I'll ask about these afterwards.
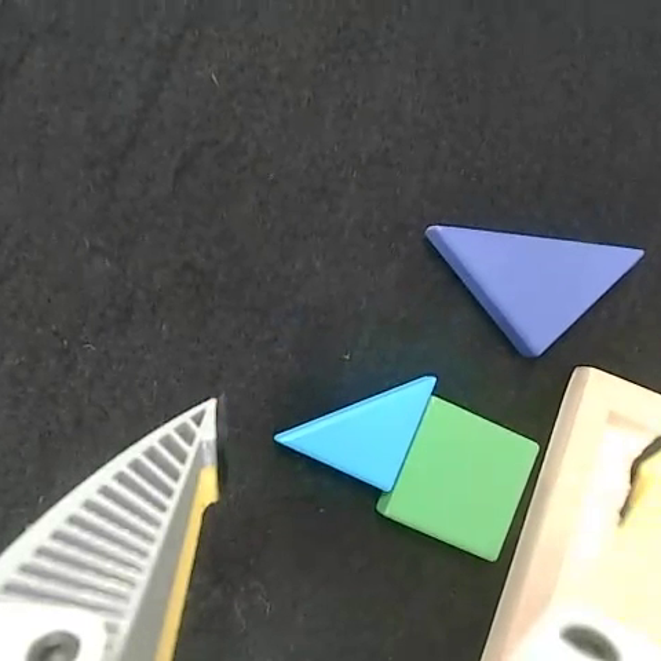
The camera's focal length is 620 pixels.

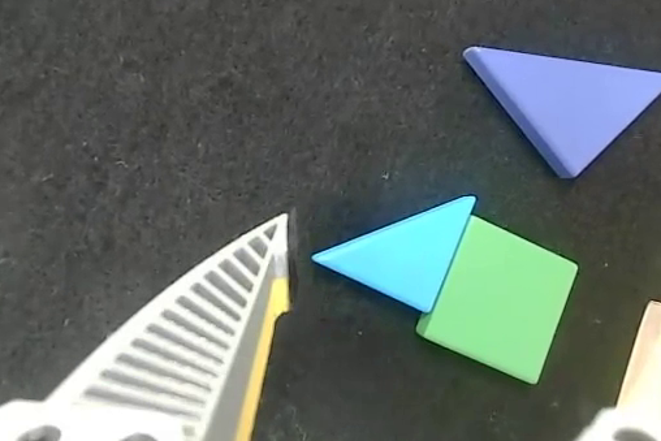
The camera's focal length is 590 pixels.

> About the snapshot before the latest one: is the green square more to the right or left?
Right
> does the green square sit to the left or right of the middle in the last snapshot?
Right
